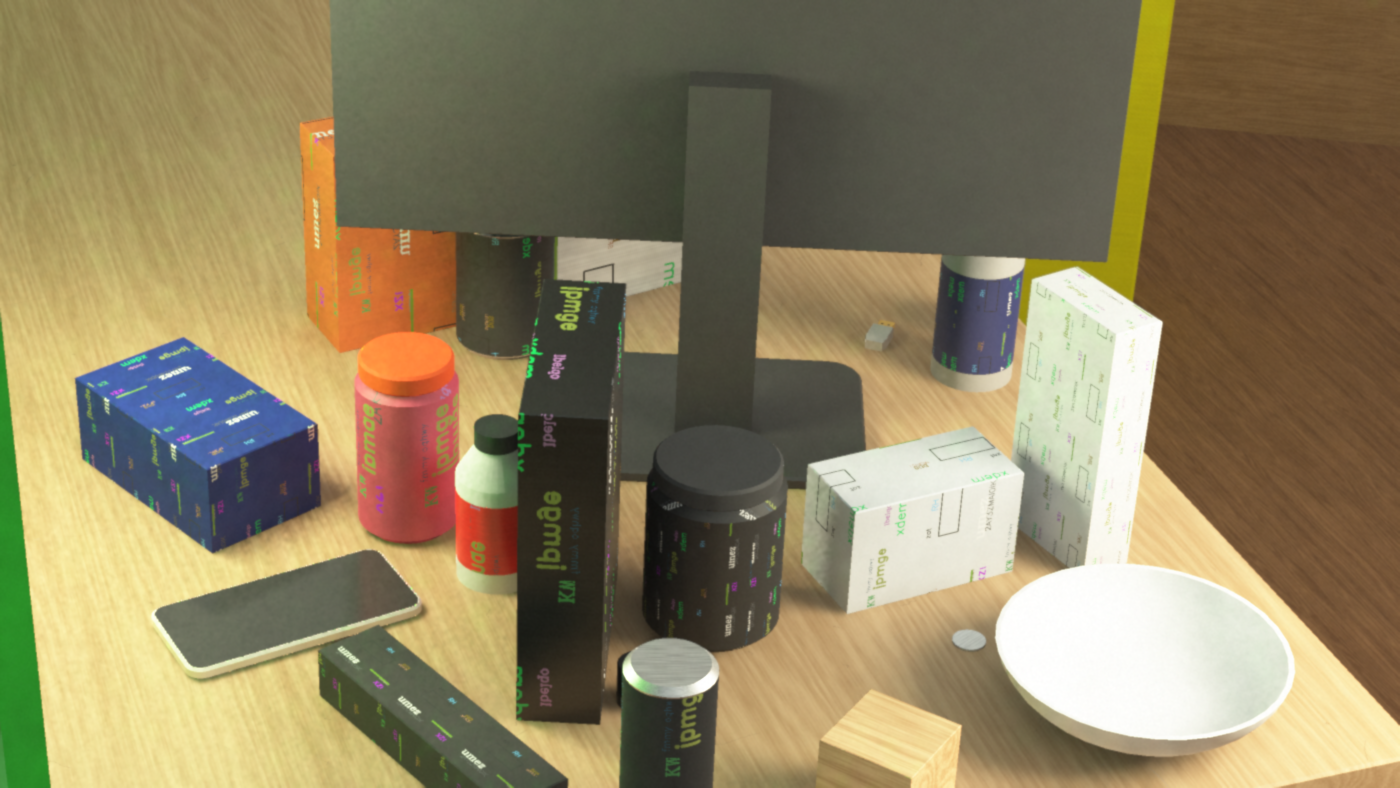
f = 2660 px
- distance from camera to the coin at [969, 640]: 171 centimeters
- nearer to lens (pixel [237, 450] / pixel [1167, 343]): pixel [237, 450]
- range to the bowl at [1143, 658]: 170 centimeters
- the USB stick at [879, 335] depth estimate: 204 centimeters
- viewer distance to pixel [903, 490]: 172 centimeters
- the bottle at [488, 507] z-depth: 170 centimeters
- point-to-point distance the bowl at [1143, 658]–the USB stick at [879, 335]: 43 centimeters
